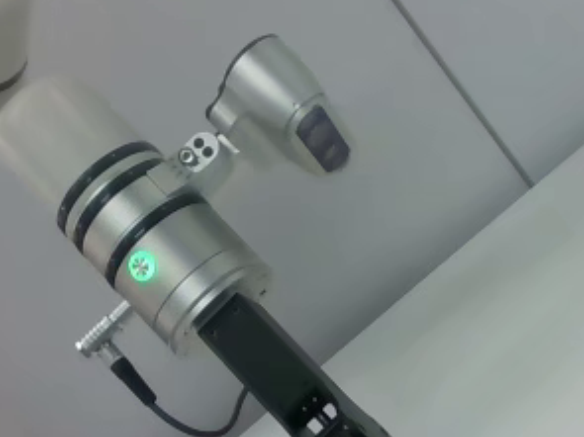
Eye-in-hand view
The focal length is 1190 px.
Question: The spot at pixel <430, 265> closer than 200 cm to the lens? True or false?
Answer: True.

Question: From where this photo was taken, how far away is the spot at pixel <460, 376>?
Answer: Approximately 68.9 cm.

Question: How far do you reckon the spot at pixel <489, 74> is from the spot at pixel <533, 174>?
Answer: Approximately 8.3 cm.

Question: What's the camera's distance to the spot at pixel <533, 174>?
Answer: Approximately 88.2 cm.

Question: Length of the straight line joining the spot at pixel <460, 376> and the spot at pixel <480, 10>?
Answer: Approximately 28.9 cm.

